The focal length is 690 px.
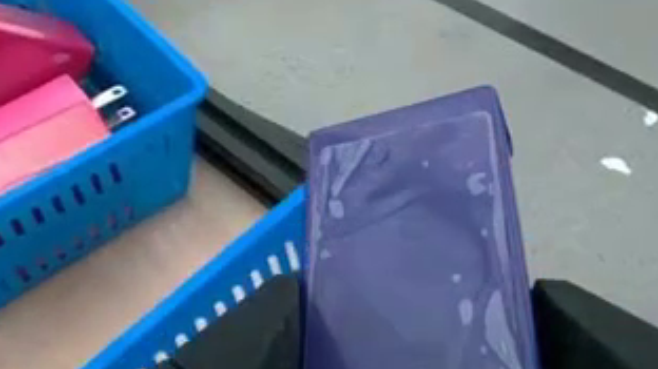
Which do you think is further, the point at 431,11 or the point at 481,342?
the point at 431,11

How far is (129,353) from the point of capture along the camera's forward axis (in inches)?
7.02

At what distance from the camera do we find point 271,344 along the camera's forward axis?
0.079 meters

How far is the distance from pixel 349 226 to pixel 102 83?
21.7 centimetres

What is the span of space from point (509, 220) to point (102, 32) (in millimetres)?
222

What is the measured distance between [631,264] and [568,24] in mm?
701

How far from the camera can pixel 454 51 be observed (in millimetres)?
1616

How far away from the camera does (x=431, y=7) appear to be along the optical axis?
5.669 feet

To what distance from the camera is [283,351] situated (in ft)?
0.276

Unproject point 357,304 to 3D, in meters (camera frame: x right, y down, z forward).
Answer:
(0.004, 0.017, 0.099)

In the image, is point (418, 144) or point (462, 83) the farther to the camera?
point (462, 83)

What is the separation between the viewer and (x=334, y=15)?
1.715m

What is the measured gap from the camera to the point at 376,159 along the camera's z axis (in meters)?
0.114

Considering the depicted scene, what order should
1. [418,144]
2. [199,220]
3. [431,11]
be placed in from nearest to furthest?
[418,144] → [199,220] → [431,11]

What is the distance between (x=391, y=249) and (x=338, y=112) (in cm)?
140.9

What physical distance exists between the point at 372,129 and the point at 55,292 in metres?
0.177

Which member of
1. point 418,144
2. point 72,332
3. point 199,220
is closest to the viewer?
point 418,144

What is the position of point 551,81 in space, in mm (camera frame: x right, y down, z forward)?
(507, -236, 1543)

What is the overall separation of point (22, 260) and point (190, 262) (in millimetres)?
58

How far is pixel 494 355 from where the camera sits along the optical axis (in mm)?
88

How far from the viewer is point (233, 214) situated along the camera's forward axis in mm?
270

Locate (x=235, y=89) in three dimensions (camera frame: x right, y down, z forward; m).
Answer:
(-0.212, -0.216, 1.560)

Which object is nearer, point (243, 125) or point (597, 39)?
point (243, 125)
